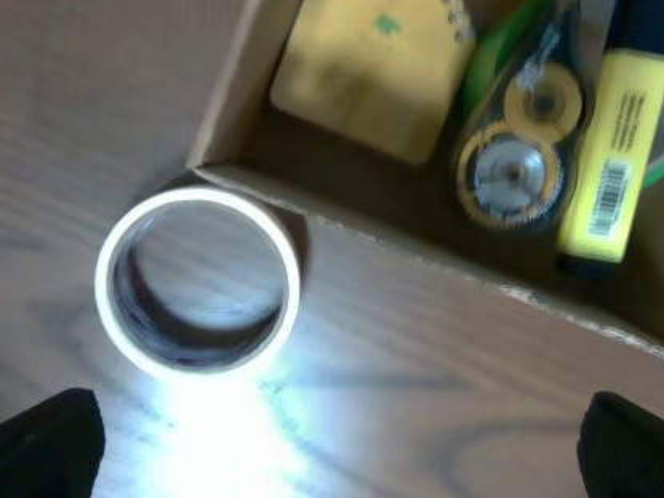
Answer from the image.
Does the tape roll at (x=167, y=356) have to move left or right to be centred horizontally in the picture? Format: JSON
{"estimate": "right"}

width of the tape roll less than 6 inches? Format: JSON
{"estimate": true}

